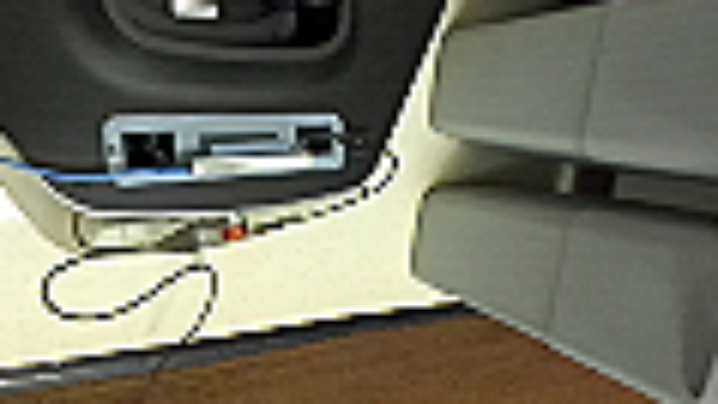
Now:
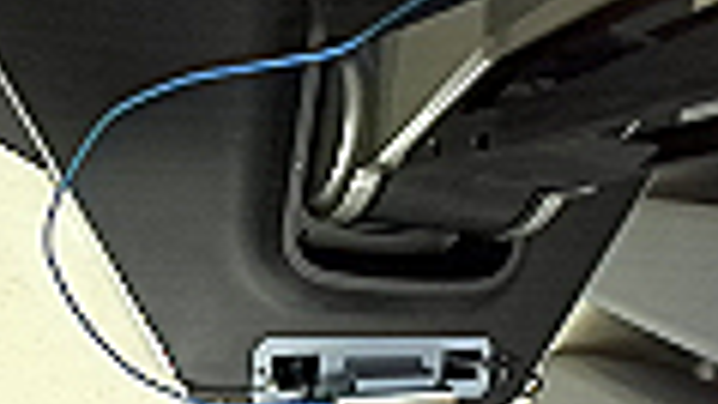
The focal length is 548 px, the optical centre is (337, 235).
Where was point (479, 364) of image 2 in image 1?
[332, 136]
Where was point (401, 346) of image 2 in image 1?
[254, 123]
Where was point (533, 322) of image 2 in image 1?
[379, 93]
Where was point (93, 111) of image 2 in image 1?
out of view
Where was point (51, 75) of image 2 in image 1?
out of view
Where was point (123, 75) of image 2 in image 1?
out of view
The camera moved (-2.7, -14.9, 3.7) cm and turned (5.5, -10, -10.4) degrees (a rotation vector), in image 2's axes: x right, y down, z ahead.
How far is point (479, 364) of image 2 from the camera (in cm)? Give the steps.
In image 1: (332, 136)
Lens distortion: small
Corrected for the turn = (332, 136) rotated by (-5.5, 10, 10.4) degrees = (441, 198)
Parallax in y = 198 − 364 = -166 px
Pixels from centre = 198 − 235 = -37 px
Depth = (focal length × move down − pixels from centre × move ahead) ÷ parallax = (548 × (-14.9) − (-37) × 3.7) ÷ (-166) = (-8165.2 − (-136.9)) ÷ (-166) = -8028.3 ÷ (-166) = 48.4 cm
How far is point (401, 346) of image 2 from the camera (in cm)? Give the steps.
In image 1: (254, 123)
Lens distortion: small
Corrected for the turn = (254, 123) rotated by (-5.5, 10, 10.4) degrees = (367, 173)
Parallax in y = 173 − 346 = -173 px
Pixels from centre = 173 − 235 = -62 px
Depth = (focal length × move down − pixels from centre × move ahead) ÷ parallax = (548 × (-14.9) − (-62) × 3.7) ÷ (-173) = (-8165.2 − (-229.4)) ÷ (-173) = -7935.8 ÷ (-173) = 45.9 cm
